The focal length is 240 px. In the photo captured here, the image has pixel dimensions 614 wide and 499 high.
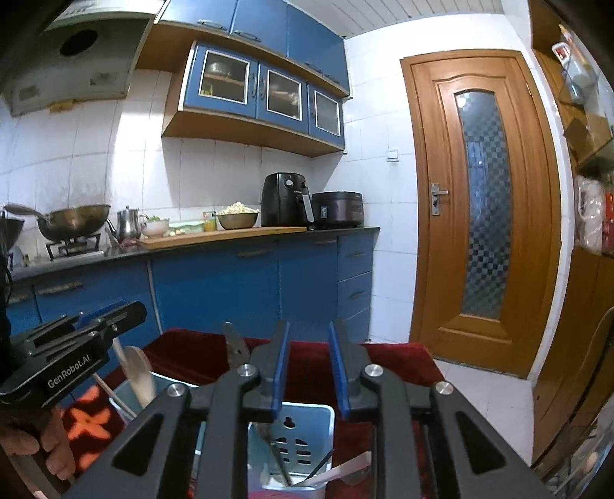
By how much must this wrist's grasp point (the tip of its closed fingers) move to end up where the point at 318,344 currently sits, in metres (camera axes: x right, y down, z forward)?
(0.021, 0.116, 0.316)

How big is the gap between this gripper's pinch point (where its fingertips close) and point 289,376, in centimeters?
26.6

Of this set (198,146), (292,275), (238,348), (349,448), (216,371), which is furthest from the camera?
(198,146)

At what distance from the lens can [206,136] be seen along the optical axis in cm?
102.1

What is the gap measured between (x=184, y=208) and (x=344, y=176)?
3.363 ft

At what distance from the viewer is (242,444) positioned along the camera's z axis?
5.0cm

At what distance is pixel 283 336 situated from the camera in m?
0.103

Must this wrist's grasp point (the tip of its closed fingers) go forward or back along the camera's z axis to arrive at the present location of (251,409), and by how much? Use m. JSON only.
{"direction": "back", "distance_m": 0.064}

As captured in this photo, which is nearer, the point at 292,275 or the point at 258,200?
the point at 292,275

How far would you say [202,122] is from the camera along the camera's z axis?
0.828 metres

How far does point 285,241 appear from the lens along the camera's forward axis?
0.899 m

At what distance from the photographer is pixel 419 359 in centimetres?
36.0

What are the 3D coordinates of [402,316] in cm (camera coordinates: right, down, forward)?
(59.9, 31.6, 138.4)

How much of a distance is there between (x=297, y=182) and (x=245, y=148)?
434 mm

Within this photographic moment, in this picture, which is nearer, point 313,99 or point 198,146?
point 198,146

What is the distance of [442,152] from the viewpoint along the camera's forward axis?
3.396ft

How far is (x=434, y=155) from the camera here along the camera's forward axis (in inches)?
42.27

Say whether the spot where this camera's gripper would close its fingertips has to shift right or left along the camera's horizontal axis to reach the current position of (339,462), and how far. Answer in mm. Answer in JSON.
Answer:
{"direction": "right", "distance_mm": 33}

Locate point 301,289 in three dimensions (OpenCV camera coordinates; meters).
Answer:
(-0.028, 0.100, 0.998)

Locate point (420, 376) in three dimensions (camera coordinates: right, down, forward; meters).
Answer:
(0.176, 0.172, 0.307)

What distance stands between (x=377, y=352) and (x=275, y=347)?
35.9 centimetres

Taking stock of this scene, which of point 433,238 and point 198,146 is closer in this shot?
point 198,146

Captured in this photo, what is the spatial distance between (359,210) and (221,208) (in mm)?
787

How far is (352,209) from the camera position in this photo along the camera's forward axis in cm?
130.3

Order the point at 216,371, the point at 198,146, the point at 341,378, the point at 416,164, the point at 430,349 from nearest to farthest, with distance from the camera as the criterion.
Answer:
1. the point at 341,378
2. the point at 216,371
3. the point at 198,146
4. the point at 416,164
5. the point at 430,349

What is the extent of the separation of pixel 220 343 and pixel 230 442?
0.441 meters

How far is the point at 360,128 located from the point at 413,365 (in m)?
1.480
